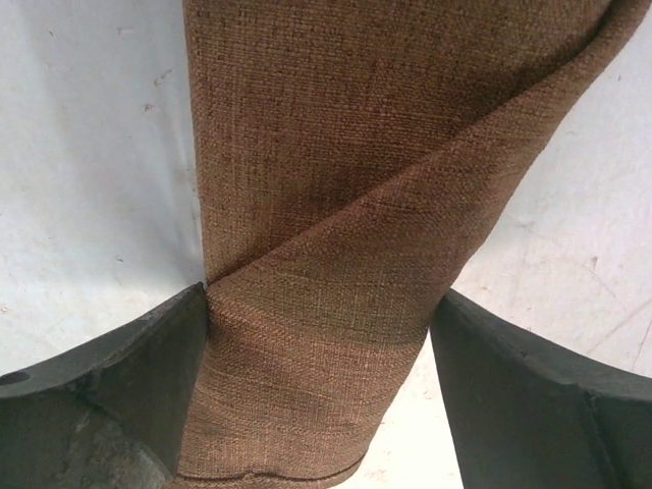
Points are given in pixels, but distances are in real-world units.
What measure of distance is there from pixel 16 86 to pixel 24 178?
0.087ft

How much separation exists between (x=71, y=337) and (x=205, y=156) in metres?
0.090

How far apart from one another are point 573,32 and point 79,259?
15.5cm

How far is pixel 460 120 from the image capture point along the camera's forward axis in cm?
11.5

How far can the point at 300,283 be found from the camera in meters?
0.127

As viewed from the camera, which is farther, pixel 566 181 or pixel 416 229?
pixel 566 181

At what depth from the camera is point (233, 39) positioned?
0.104 metres

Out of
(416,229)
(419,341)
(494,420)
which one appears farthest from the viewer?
(419,341)

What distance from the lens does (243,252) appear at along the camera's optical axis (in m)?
0.129

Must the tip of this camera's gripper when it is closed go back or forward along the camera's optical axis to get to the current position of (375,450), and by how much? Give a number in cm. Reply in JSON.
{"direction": "forward", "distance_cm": 5.7}

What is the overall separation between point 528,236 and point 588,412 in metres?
0.100

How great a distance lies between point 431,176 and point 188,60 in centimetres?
6.8

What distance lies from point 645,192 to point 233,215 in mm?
140

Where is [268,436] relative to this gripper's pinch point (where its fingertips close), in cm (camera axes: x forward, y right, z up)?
(0.2, -1.7, -5.0)

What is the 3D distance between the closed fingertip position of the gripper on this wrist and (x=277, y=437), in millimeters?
52

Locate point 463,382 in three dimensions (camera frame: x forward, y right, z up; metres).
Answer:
(0.119, 0.037, -0.037)

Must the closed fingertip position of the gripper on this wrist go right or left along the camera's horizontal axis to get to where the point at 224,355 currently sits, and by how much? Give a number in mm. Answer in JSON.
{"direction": "left", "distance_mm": 30}

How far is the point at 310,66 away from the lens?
0.107 m

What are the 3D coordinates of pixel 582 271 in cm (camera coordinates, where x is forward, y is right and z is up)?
(16.6, 9.7, -1.0)

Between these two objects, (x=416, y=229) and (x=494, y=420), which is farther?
(x=416, y=229)

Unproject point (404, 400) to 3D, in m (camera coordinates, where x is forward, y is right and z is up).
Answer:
(0.191, 0.034, -0.068)

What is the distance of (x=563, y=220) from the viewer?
15.4 cm

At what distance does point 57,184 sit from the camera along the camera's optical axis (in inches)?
5.06

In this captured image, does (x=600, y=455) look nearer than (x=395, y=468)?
Yes

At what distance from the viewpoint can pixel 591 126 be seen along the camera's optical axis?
137 millimetres

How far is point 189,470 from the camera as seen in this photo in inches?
6.23

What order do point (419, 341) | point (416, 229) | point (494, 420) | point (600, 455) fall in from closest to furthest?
point (600, 455) → point (494, 420) → point (416, 229) → point (419, 341)
